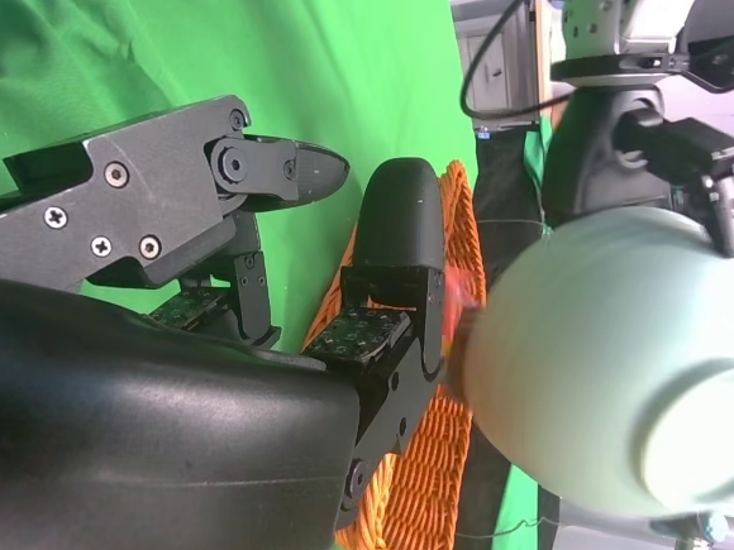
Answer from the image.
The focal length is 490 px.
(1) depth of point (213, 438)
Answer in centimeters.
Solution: Depth: 7.2 centimeters.
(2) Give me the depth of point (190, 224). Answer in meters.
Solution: Looks like 0.104 meters.
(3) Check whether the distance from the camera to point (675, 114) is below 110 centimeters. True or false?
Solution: false
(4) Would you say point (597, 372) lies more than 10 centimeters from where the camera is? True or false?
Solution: true
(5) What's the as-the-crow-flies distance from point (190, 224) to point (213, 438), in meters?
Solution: Just about 0.050 meters.
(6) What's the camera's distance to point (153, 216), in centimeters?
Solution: 9.6 centimeters from the camera.
